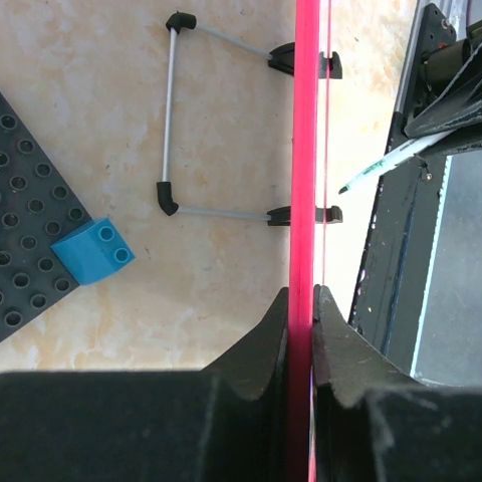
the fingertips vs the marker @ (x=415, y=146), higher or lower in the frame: Lower
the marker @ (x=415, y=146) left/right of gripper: Right
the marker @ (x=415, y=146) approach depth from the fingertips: 133 mm
